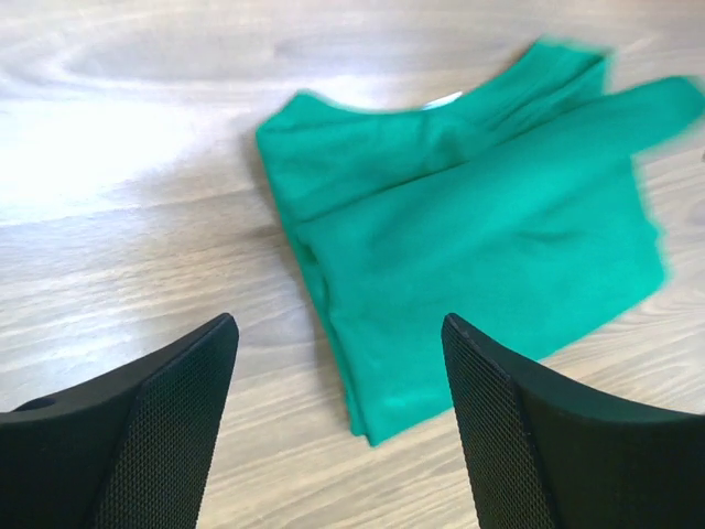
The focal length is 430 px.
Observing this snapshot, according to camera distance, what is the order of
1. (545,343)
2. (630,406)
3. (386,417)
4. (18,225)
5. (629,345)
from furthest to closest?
(629,345), (545,343), (386,417), (18,225), (630,406)

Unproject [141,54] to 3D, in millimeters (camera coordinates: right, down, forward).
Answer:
(-101, -102, 202)

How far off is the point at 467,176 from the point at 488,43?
0.088 meters

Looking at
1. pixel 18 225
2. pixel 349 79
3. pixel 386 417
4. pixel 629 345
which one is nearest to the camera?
pixel 18 225

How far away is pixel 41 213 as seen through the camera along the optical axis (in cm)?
19.9

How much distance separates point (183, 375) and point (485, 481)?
7.7 cm

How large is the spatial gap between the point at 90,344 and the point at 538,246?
266 mm

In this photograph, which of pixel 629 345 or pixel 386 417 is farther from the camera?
pixel 629 345

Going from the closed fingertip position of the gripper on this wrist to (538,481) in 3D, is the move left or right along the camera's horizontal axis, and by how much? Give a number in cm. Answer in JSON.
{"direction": "right", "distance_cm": 3.8}

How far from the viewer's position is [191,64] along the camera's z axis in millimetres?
210

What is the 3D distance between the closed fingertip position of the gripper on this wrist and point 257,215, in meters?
0.109

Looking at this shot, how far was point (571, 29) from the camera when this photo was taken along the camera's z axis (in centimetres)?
28.6

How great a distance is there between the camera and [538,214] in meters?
0.277

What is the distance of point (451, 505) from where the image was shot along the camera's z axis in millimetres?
327

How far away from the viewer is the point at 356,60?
23.8cm

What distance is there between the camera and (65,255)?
0.206 m

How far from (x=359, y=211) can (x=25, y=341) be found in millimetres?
178

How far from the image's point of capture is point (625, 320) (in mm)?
358

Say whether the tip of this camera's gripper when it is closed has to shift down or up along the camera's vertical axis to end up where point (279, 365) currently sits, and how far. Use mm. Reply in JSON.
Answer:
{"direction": "down", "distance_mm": 38}

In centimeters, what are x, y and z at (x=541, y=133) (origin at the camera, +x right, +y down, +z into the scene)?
(11.8, -8.6, 27.2)

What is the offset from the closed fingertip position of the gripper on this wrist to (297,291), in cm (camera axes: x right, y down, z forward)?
(-2.7, -0.6, 10.2)

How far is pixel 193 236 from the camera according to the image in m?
0.225

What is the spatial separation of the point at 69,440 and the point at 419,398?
224 mm

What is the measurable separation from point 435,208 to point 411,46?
0.312 ft

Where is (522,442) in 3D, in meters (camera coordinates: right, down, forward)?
(0.031, 0.032, 0.079)

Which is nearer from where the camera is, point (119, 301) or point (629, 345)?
point (119, 301)

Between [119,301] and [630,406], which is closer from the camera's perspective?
[630,406]
